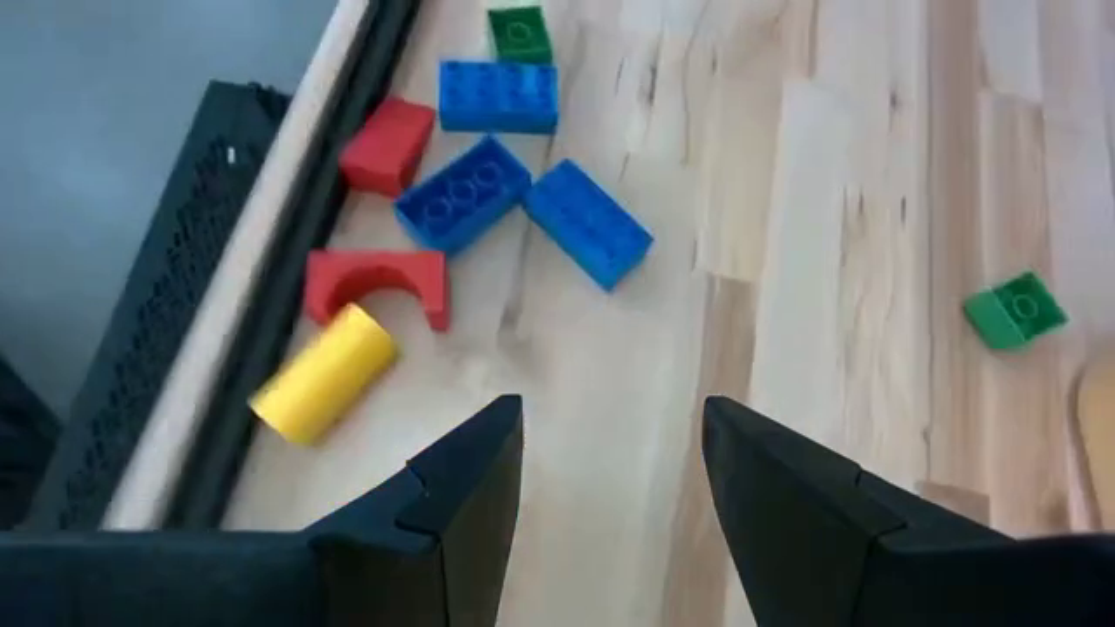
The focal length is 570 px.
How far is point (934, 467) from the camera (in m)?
0.284
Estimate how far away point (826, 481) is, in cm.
6.9
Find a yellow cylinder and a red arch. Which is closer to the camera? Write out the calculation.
Yellow cylinder: at (326, 373), depth ≈ 24.0 cm
Red arch: at (377, 284), depth ≈ 27.5 cm
Depths: 24.0 < 27.5
Closer to the camera: yellow cylinder
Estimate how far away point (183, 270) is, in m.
0.543
